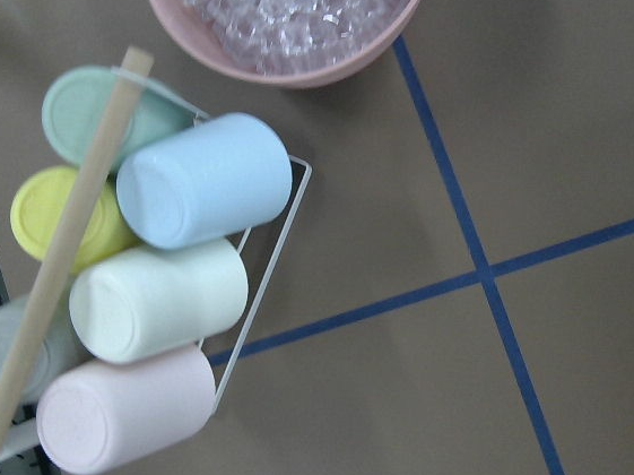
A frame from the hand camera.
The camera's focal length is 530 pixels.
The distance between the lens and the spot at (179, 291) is 0.304m.
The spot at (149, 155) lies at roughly 0.281m from the camera.
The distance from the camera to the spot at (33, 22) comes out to 0.490m.
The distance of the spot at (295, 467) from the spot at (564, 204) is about 0.298m.
